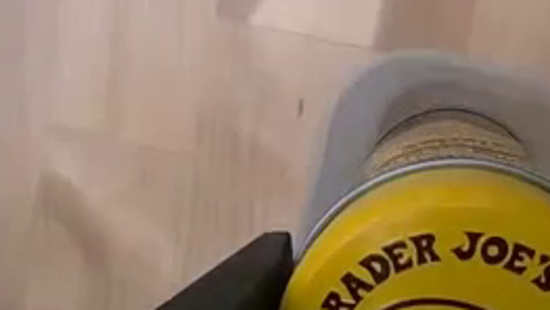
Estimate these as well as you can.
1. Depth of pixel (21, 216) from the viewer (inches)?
about 8.9 in
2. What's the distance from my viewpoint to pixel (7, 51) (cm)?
about 21.8 cm
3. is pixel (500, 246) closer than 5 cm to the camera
no
